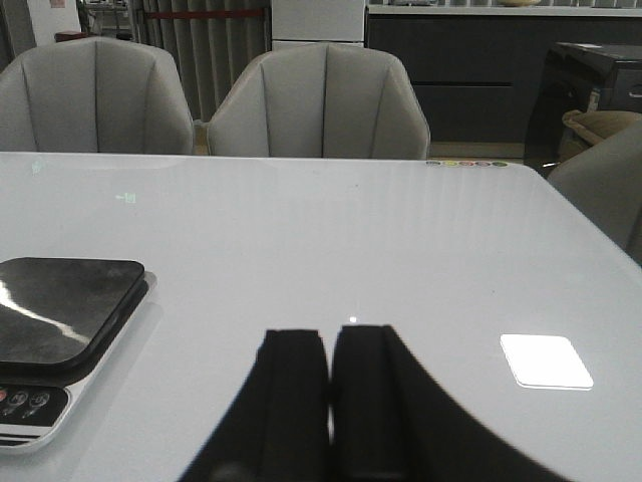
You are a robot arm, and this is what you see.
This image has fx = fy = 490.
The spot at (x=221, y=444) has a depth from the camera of 7 centimeters.
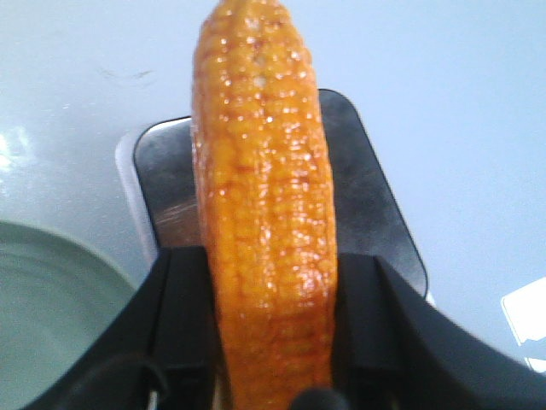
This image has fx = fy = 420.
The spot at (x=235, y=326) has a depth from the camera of 9 centimeters.
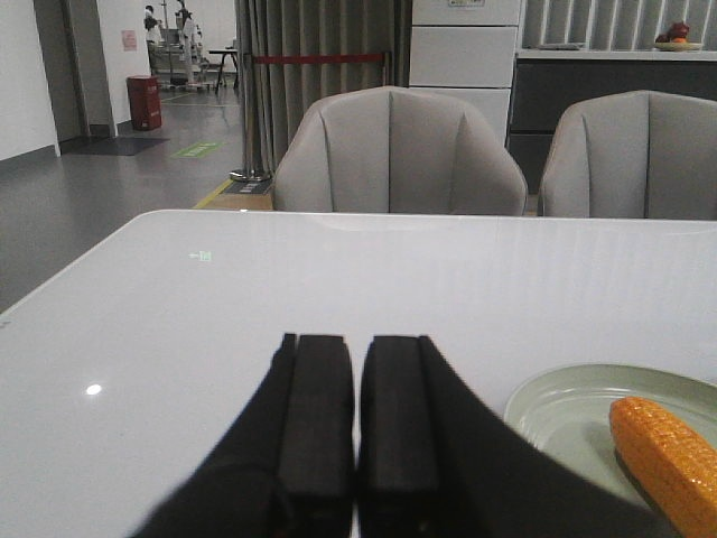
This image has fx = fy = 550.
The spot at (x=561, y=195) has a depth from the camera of 106 centimeters.
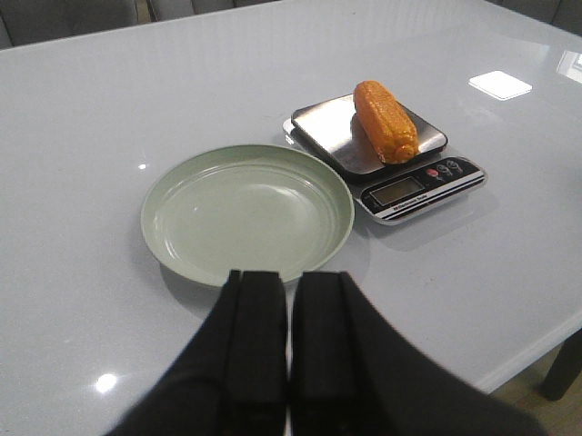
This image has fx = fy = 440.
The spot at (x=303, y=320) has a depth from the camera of 10 centimeters.
